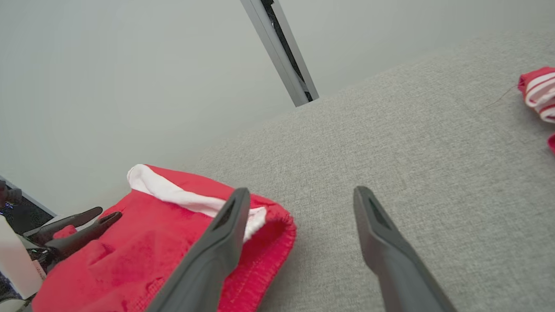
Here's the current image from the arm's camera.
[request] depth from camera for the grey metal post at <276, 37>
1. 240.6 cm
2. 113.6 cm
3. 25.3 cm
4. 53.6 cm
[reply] 4. 53.6 cm
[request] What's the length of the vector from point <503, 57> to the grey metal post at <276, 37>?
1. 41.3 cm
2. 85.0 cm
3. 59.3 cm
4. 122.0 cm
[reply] 1. 41.3 cm
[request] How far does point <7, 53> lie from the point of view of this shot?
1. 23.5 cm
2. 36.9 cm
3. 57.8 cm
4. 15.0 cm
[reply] 3. 57.8 cm
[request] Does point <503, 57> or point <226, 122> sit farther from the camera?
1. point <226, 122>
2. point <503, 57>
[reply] 1. point <226, 122>
